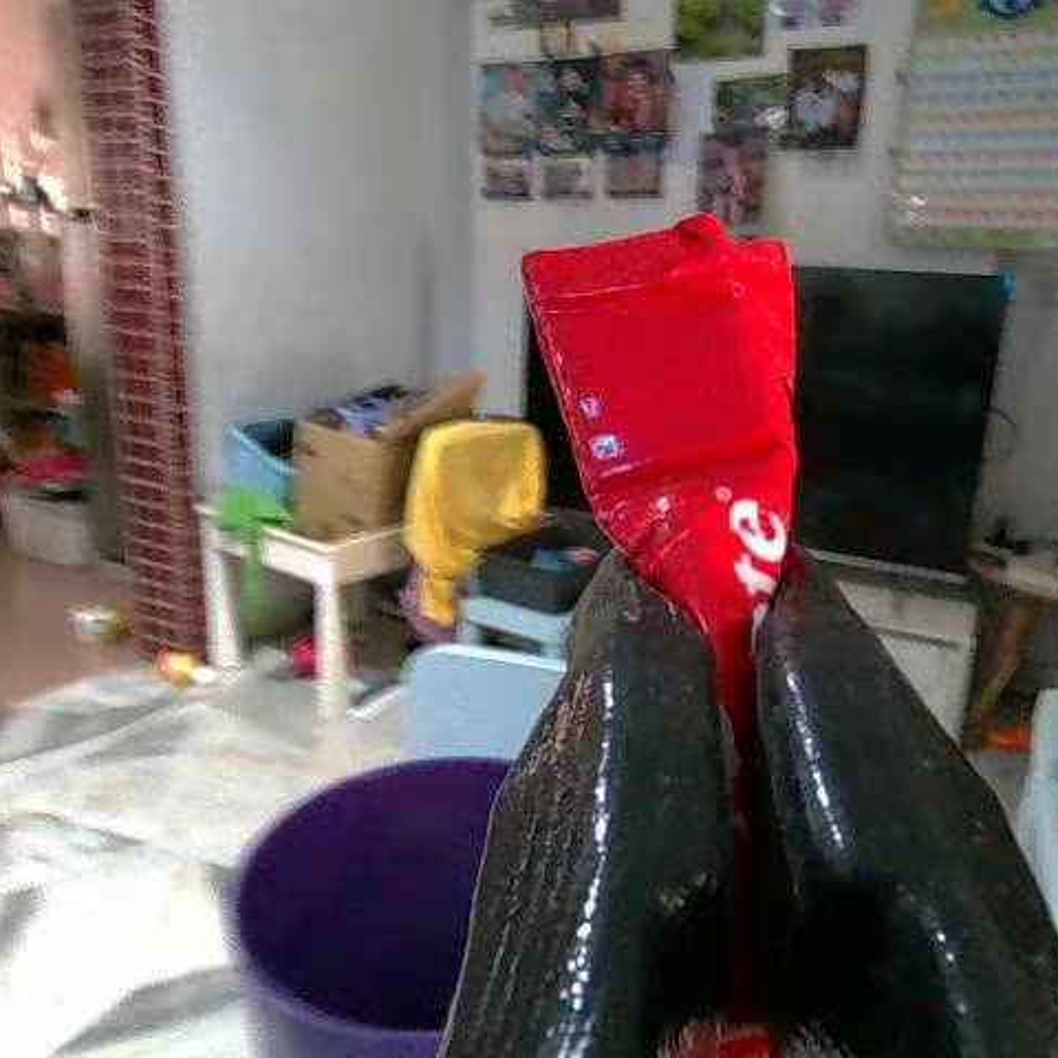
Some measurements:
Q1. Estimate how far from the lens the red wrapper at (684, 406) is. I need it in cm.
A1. The red wrapper at (684, 406) sits about 9.4 cm away.

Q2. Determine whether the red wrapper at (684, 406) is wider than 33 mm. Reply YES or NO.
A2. NO

